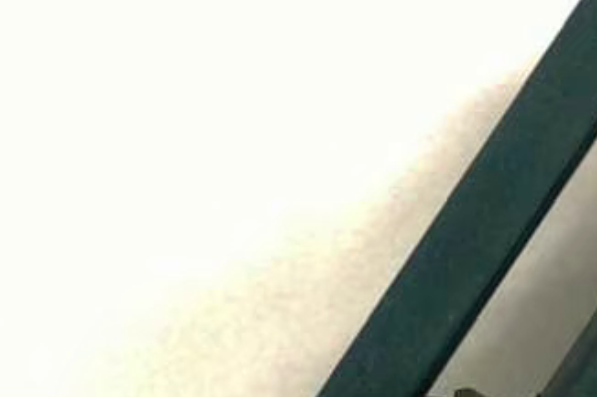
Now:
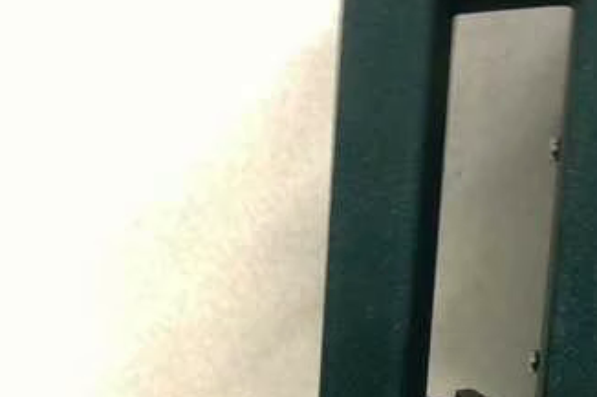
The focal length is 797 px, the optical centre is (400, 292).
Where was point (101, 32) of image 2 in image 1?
[165, 102]
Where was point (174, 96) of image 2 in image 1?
[214, 166]
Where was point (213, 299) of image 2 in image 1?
[204, 348]
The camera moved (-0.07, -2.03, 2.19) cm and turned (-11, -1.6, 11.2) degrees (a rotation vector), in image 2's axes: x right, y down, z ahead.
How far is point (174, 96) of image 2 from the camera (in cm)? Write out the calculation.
Match in image 1: (214, 166)
Lens distortion: small
Without the rotation = (214, 166) rotated by (11, 1.6, -11.2) degrees = (192, 44)
Shift in y = 44 − 96 = -52 px
Pixels from centre = 44 − 292 = -248 px
Depth = (focal length × move down − pixels from centre × move ahead) ÷ shift = (797 × (-2.03) − (-248) × 2.19) ÷ (-52) = (-1617.91 − (-543.12)) ÷ (-52) = -1074.79 ÷ (-52) = 20.7 cm
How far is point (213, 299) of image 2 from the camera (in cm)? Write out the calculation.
Match in image 1: (204, 348)
Lens distortion: small
Without the rotation = (204, 348) rotated by (11, 1.6, -11.2) degrees = (227, 230)
Shift in y = 230 − 299 = -69 px
Pixels from centre = 230 − 292 = -62 px
Depth = (focal length × move down − pixels from centre × move ahead) ÷ shift = (797 × (-2.03) − (-62) × 2.19) ÷ (-69) = (-1617.91 − (-135.78)) ÷ (-69) = -1482.13 ÷ (-69) = 21.5 cm
